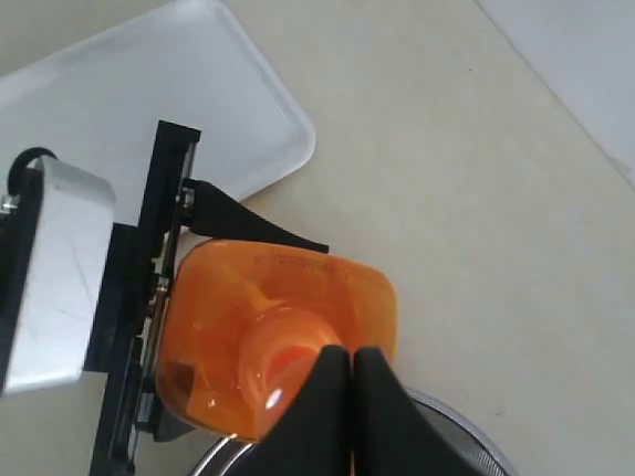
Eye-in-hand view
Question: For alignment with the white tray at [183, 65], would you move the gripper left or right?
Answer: I'm going with left.

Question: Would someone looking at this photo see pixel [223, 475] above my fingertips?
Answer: No.

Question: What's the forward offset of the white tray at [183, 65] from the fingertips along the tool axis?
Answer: 13.1 in or so.

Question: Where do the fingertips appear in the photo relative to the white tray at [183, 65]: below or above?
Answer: In the photo, the fingertips are below the white tray at [183, 65].

